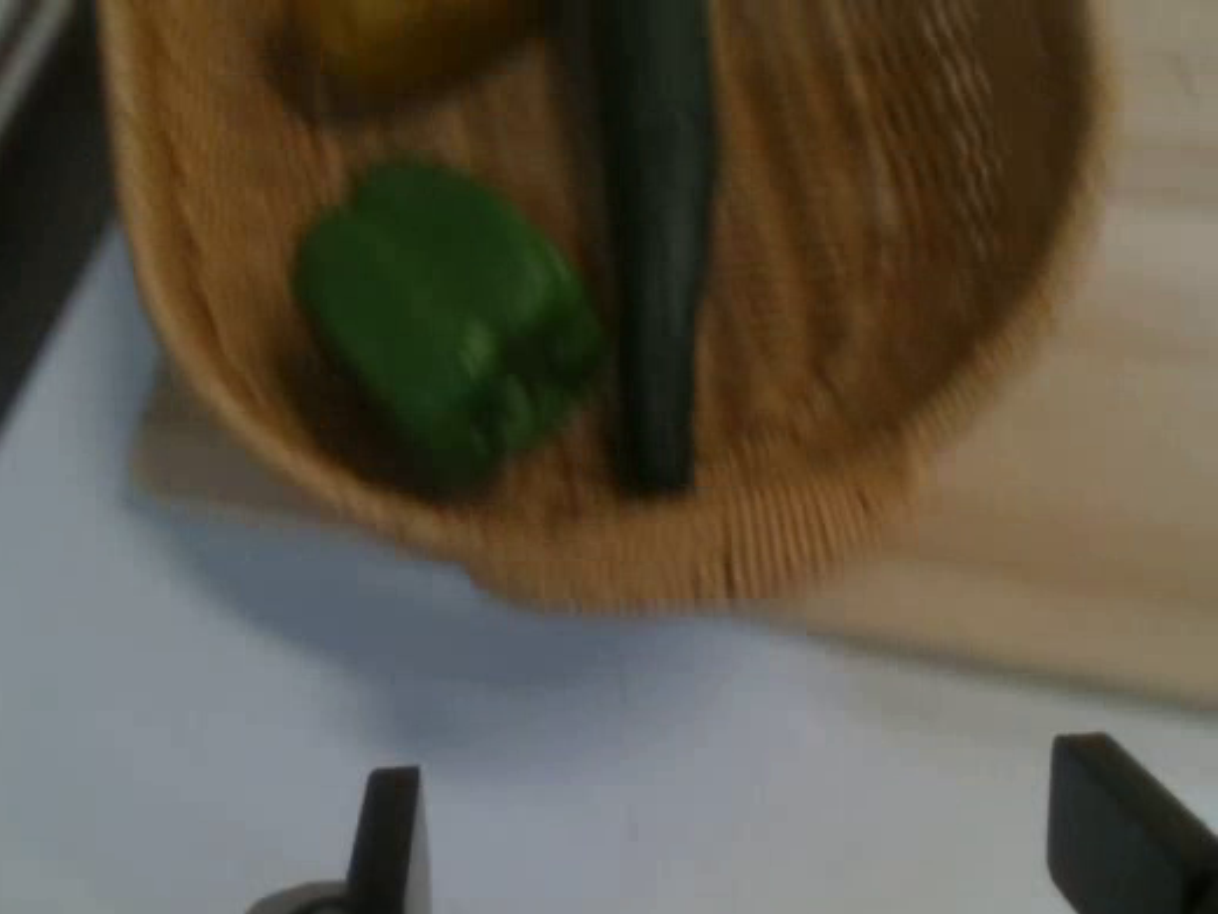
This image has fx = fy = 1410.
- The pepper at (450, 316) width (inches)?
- 2.5 in
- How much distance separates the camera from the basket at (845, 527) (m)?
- 0.346 m
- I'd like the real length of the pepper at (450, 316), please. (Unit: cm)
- 9.0 cm
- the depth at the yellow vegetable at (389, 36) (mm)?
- 432 mm
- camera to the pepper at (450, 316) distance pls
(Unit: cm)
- 37.2 cm
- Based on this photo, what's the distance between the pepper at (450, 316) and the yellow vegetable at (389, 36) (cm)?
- 11.4 cm
